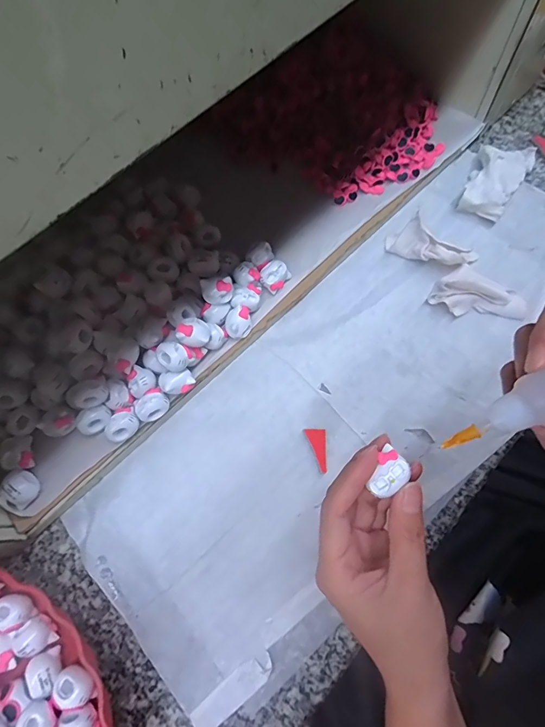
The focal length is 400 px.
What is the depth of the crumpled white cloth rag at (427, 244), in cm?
35.2
